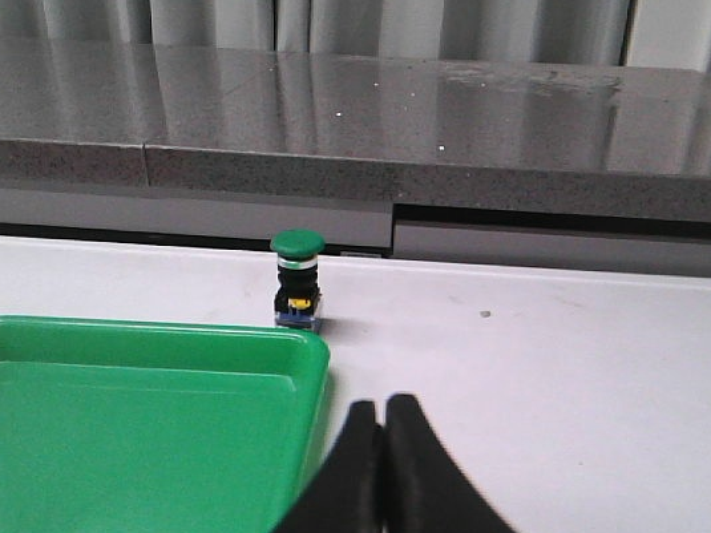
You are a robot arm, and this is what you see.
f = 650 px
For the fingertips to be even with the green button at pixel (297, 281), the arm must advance 33 centimeters.
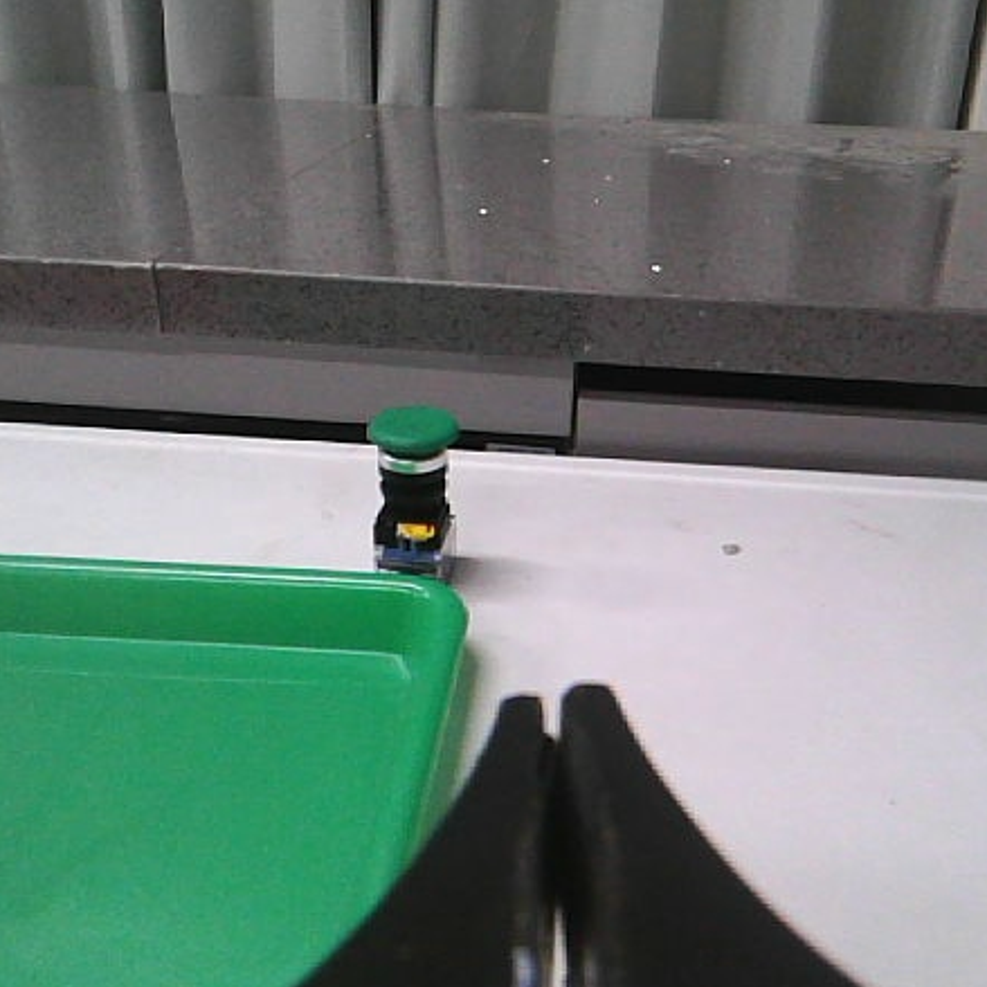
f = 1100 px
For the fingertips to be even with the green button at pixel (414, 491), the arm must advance 33 centimeters.
